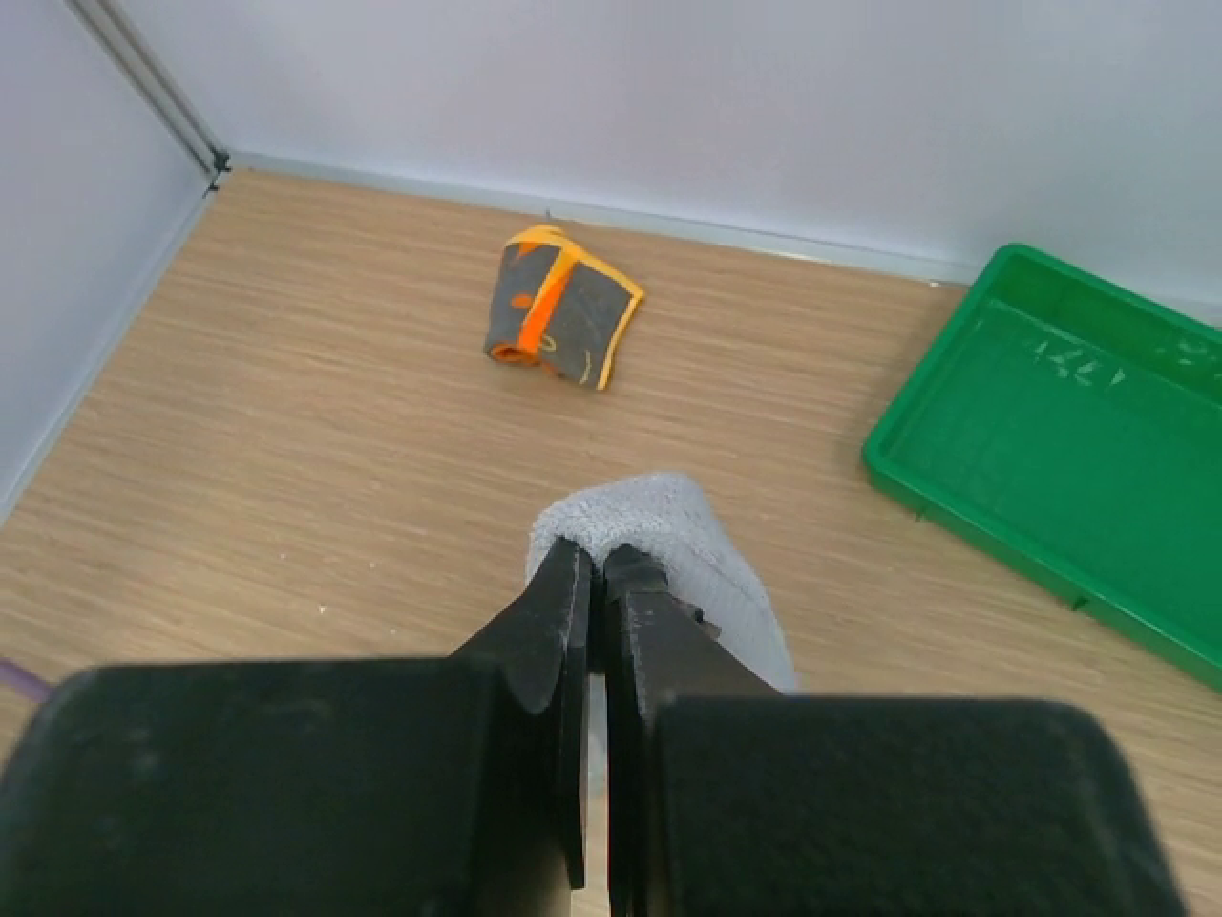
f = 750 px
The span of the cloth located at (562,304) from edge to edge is 12.1 cm.
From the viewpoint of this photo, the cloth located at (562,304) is 65.1 cm away.
